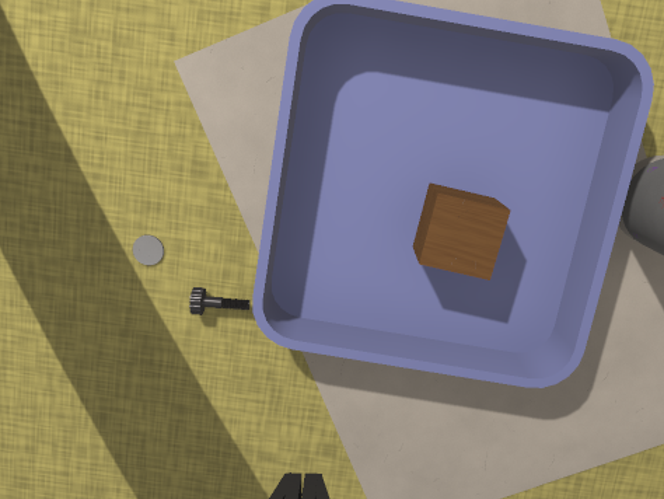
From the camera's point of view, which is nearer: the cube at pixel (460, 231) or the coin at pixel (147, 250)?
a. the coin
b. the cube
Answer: b
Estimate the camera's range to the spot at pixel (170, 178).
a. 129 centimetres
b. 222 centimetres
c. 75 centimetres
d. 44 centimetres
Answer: d
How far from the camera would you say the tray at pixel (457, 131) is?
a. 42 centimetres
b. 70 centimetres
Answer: a
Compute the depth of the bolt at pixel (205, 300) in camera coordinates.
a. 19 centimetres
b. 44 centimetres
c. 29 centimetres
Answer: b
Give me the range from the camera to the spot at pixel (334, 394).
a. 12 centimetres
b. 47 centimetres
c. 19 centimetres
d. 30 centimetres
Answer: b
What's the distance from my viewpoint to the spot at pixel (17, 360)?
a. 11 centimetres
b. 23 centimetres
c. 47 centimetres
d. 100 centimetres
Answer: c
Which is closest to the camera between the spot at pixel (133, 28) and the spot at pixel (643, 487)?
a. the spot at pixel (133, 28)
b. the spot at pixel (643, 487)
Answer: a
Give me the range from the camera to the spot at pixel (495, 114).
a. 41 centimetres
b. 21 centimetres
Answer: a
